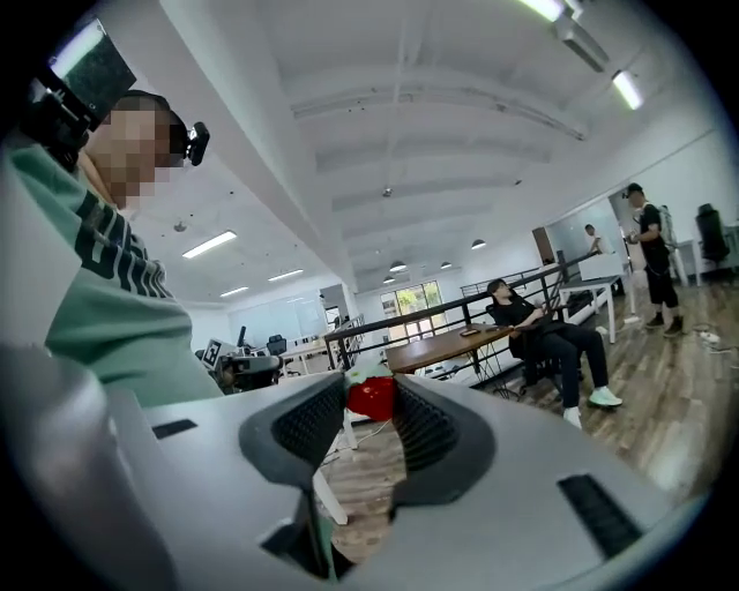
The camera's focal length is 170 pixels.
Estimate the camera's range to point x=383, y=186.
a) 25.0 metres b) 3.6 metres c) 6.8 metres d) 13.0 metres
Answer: b) 3.6 metres
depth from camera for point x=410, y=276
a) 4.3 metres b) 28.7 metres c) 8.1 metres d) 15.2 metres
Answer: c) 8.1 metres
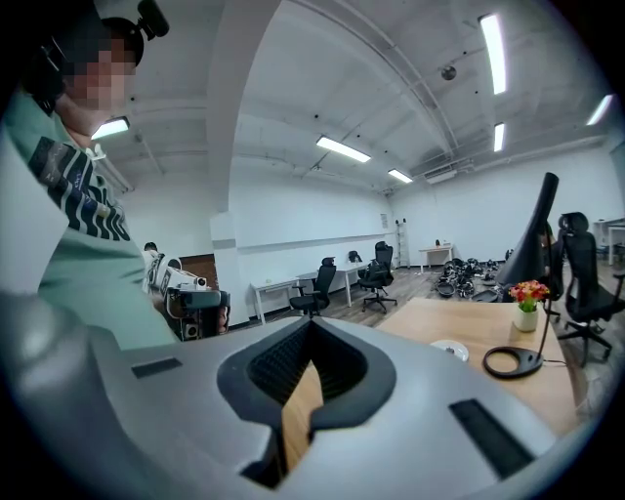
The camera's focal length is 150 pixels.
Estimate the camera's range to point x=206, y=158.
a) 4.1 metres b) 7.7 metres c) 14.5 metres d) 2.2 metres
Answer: d) 2.2 metres
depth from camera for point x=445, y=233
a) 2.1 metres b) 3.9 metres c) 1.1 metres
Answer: b) 3.9 metres
